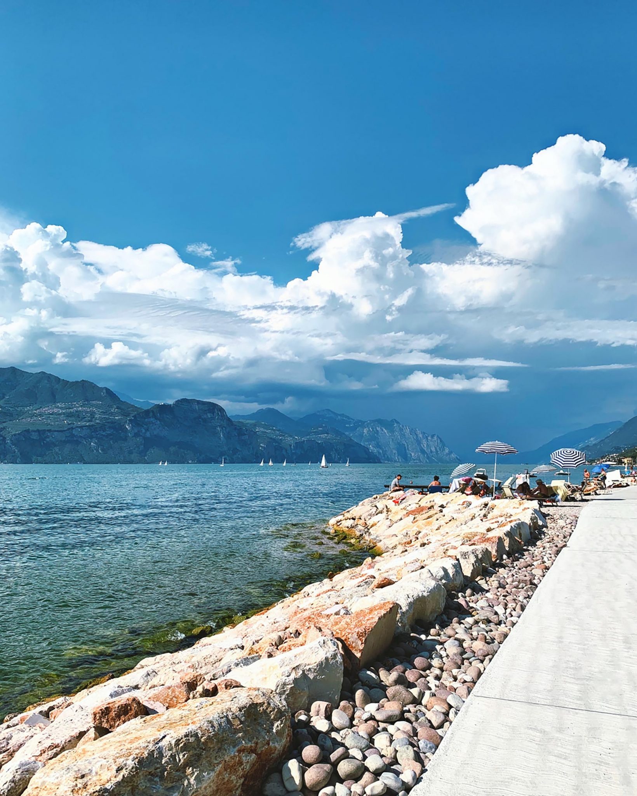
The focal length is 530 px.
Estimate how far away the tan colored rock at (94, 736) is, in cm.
377.3
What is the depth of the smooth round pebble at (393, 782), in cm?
348.0
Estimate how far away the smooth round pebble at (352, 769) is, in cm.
361.5
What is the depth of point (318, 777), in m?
3.508
